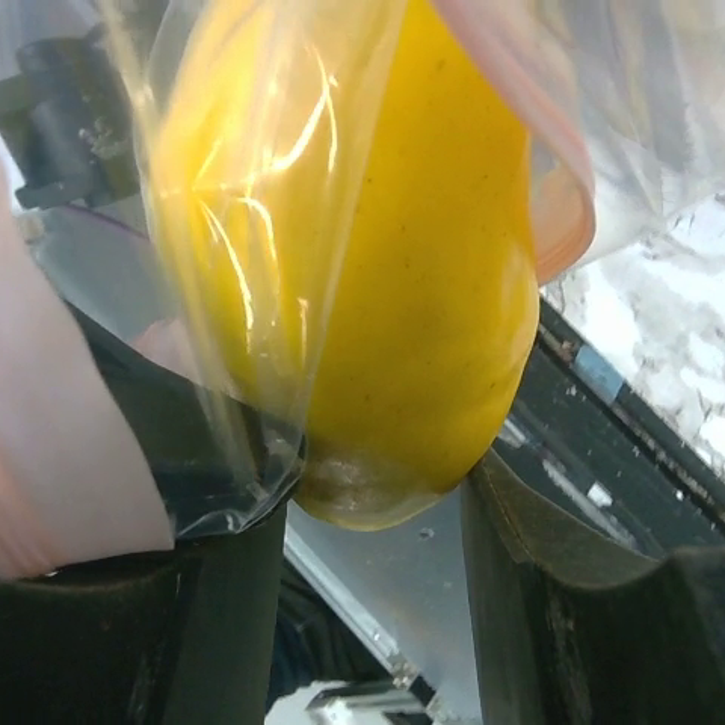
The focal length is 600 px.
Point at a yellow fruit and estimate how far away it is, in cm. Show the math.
Pixel: (431, 323)
Edges: (171, 264), (533, 264)
Apparent span = 533 − 171 = 362 px
True span ≈ 4.9 cm
Distance = focal length × true span ÷ apparent span = 600 × 4.9 ÷ 362 = 8.1 cm
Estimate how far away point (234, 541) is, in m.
0.094
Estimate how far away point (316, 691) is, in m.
1.038
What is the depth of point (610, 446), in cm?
36.7
